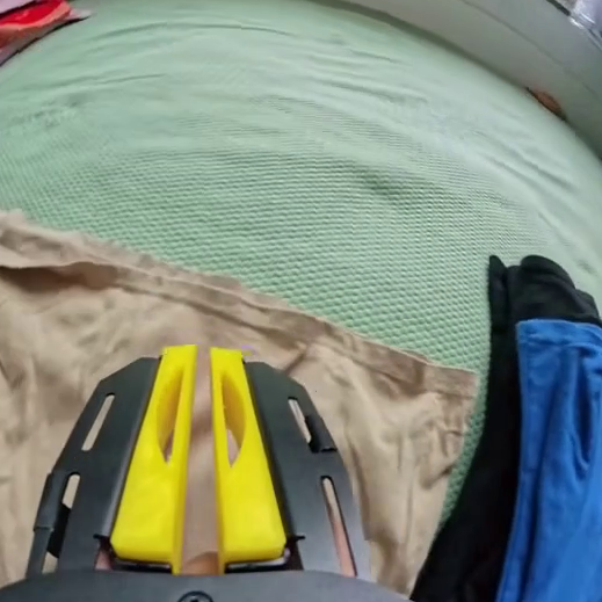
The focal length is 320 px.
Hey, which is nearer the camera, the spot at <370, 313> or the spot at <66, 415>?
The spot at <66, 415>.
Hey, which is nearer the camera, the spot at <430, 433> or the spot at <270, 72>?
The spot at <430, 433>.
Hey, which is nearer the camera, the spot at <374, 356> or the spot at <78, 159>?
The spot at <374, 356>.
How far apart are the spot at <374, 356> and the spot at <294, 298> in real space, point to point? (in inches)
3 inches.
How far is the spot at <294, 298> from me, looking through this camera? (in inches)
10 inches.
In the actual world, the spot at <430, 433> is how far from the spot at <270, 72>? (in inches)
21 inches.
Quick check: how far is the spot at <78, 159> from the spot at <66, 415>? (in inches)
11 inches.
